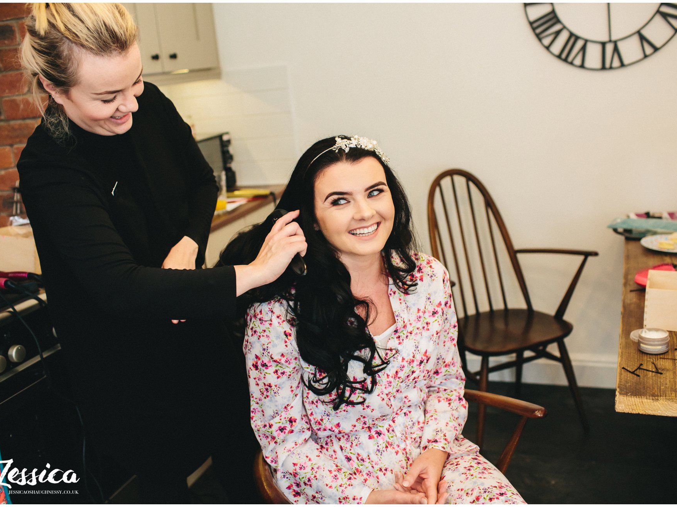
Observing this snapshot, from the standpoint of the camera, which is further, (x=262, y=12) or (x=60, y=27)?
(x=262, y=12)

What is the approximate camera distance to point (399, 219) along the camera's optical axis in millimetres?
1622

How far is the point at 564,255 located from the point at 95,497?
7.03 ft

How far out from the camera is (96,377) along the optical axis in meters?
1.39

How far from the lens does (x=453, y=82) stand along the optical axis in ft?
8.78

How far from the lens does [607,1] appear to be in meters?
2.40

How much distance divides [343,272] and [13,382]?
97cm

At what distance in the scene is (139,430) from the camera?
4.70 feet

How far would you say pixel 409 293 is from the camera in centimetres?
155

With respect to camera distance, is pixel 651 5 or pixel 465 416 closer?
pixel 465 416

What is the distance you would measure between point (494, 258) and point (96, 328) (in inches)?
76.7

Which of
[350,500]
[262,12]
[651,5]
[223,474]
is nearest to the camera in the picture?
[350,500]

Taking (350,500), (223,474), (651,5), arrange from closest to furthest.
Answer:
(350,500), (223,474), (651,5)

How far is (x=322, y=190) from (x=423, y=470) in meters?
0.71

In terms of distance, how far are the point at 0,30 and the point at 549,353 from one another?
2502 millimetres

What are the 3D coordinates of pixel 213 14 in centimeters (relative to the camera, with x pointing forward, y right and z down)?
(296, -62, -119)

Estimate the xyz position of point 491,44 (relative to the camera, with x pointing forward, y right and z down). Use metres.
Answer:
(2.58, 0.67, -0.91)

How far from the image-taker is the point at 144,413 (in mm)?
1433

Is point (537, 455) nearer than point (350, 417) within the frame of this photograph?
No

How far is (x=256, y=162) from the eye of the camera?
3.15m

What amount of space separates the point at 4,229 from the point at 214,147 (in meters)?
1.15

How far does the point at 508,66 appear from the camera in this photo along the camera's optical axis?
102 inches

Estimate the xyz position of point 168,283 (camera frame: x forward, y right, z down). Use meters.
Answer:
(1.18, -0.33, 0.06)
